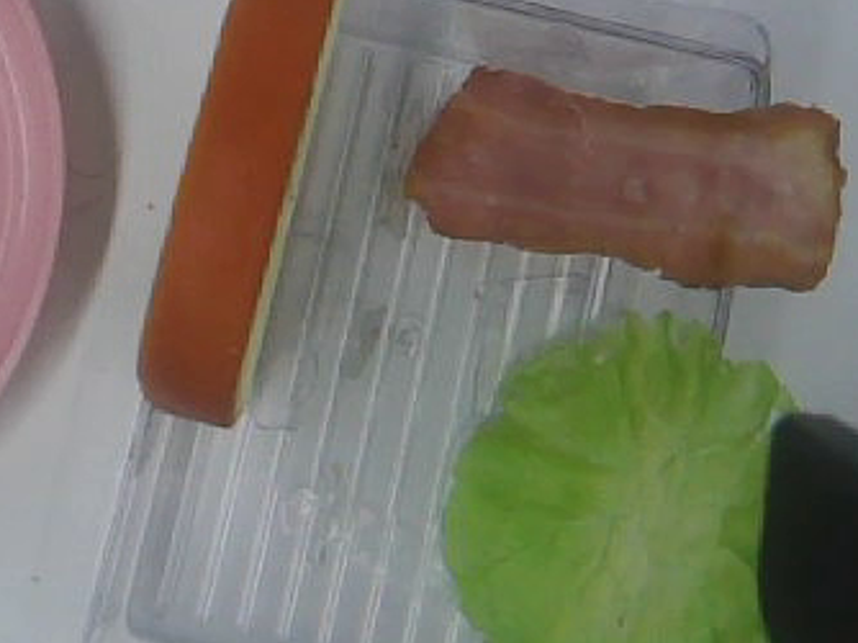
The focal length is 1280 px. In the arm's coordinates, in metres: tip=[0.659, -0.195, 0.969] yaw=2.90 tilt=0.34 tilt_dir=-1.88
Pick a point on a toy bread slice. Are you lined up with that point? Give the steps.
Toy bread slice: at (240, 173)
Spot straight below the gripper: (249, 357)
Gap right in the picture ≈ -0.003 m
Gap up in the picture ≈ 0.032 m
Picture right, in the arm's axes = (cos(yaw), sin(yaw)) = (cos(2.90), sin(2.90)) = (-0.971, 0.239)
Picture up, in the arm's axes = (-sin(yaw), cos(yaw)) = (-0.239, -0.971)
Move = gap right × picture right + gap up × picture up = -0.003 × (-0.971, 0.239) + 0.032 × (-0.239, -0.971) = (-0.005, -0.032) m
New position = tip + move = (0.659, -0.195) + (-0.005, -0.032) = (0.654, -0.227) m
Distance to move = √((-0.005)² + (-0.032)²) = 0.032 m
Lined up (within 0.02 m)? 0.032 ≥ 0.02, so no
